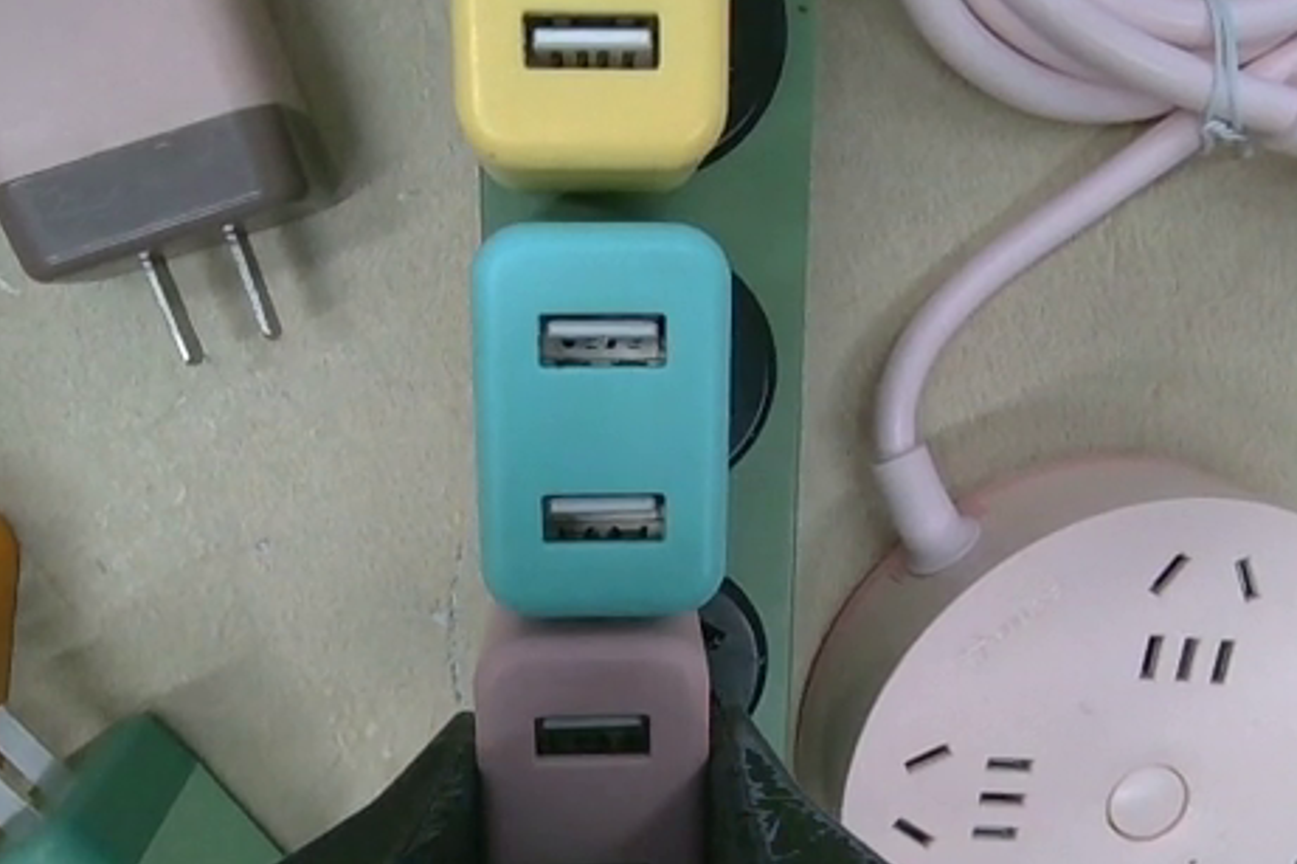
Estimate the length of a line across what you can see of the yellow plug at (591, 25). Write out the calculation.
Real size ≈ 2.5 cm
Endpoints: (451, 25), (730, 25)
Size in pixels = 730 - 451 = 279 px
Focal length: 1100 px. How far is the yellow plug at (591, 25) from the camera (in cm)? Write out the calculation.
Depth = focal length * real size / size in pixels = 1100 * 2.5 / 279 = 9.9 cm
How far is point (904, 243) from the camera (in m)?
0.18
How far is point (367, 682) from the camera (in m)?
0.20
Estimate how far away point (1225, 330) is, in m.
0.19
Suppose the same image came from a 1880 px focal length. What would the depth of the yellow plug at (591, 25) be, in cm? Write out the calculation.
Depth = focal length * real size / size in pixels = 1880 * 2.5 / 279 = 16.8 cm
